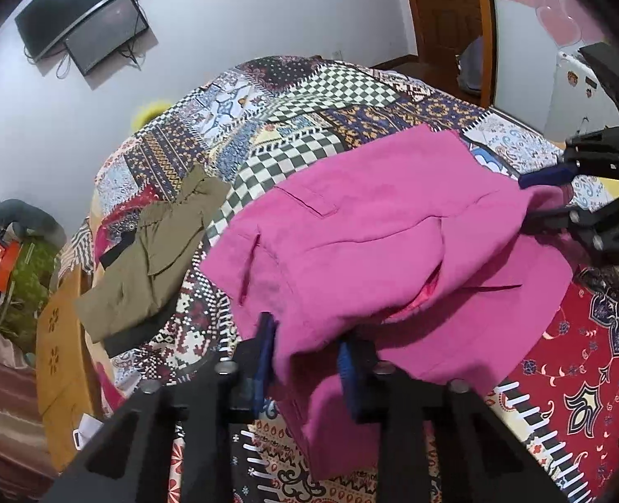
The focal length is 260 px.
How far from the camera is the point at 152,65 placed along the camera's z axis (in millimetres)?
850

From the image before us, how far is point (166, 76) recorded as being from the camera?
3.106 ft

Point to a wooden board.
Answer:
(61, 361)

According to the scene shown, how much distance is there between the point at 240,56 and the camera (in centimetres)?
109.8

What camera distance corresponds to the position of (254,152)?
291mm

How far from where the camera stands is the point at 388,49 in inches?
61.19

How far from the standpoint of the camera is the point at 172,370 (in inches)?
10.77

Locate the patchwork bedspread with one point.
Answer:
[311,109]

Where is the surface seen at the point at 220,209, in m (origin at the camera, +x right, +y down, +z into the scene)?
(-0.106, -0.050, 0.287)

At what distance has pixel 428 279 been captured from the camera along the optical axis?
10.0cm

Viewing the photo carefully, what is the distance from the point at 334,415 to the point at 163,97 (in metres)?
1.509

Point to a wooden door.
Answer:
(447,26)

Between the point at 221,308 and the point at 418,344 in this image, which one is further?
the point at 221,308

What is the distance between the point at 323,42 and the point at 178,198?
1.624 meters

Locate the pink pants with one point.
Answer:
(377, 246)

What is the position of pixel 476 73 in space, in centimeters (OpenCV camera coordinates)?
(105.8, -113.3, 104.4)

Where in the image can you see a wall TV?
(83, 26)

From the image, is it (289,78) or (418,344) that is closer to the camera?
(418,344)

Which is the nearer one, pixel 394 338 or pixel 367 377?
pixel 367 377

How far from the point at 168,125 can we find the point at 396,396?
29.26 inches

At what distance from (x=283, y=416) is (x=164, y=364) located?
24.9 cm

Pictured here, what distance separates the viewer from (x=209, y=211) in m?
0.327
